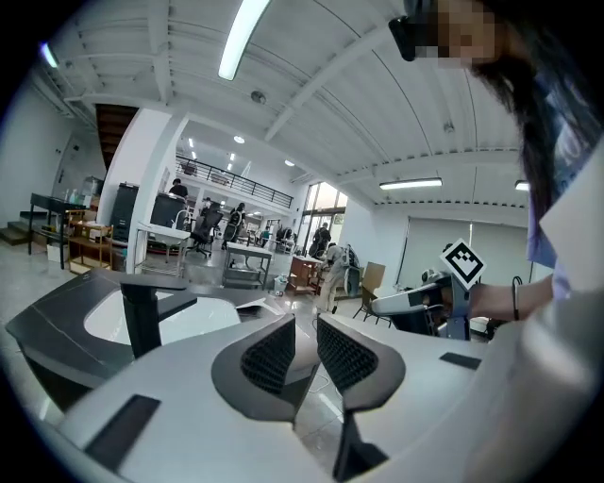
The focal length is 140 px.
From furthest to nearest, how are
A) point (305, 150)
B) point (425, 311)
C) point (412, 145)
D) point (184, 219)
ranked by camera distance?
point (305, 150) > point (184, 219) > point (412, 145) > point (425, 311)

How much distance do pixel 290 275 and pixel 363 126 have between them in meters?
2.948

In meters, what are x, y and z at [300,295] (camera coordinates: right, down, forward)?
(-0.096, 1.060, 2.820)

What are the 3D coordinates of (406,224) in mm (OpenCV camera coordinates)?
(2863, -569, 3546)

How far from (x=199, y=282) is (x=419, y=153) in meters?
4.166

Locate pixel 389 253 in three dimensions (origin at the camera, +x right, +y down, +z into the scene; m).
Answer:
(2.460, 0.272, 3.835)

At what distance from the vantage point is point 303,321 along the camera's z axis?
77.17 inches

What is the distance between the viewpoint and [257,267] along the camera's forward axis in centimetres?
256.9

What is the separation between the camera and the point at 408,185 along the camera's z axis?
6.815 ft

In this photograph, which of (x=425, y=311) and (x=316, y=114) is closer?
(x=425, y=311)

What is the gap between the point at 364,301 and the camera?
6.039 ft

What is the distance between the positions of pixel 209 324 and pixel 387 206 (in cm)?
484.5

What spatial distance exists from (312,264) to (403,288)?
2.747 m

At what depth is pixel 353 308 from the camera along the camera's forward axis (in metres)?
2.738

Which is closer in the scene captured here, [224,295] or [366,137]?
[224,295]

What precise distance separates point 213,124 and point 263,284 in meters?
2.891

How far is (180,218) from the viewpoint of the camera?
1821mm

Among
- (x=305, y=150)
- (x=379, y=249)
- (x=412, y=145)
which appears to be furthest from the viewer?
(x=379, y=249)

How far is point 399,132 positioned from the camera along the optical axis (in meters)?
1.488

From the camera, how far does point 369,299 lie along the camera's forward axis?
170.3 cm

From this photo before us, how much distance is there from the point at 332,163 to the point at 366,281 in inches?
135.61

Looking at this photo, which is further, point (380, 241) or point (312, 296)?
point (380, 241)

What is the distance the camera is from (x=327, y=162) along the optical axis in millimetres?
2858
